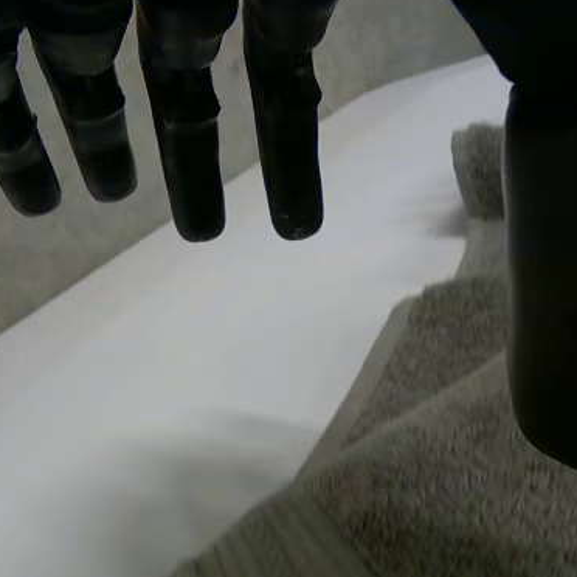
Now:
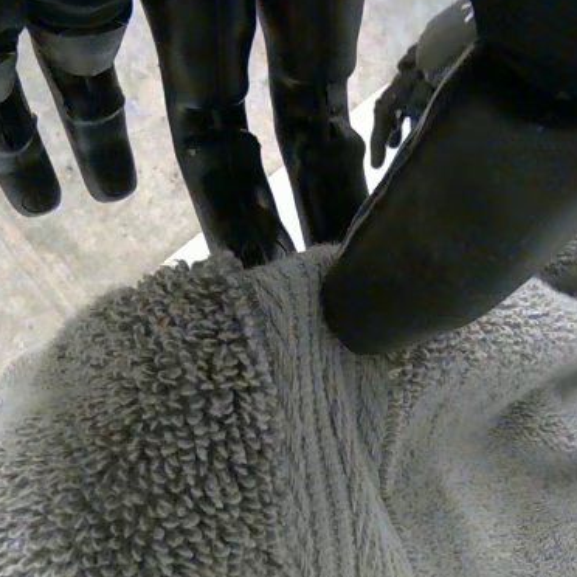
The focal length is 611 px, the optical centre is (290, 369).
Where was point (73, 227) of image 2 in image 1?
out of view
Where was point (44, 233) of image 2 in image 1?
out of view
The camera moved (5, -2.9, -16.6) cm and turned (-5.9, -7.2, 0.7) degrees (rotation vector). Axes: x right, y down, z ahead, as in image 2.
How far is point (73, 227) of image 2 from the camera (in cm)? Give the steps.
Same point in image 1: out of view, so can't triangulate
Estimated depth ≈ 70.4 cm
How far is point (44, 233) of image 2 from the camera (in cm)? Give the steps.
Same point in image 1: out of view, so can't triangulate
Estimated depth ≈ 68.5 cm
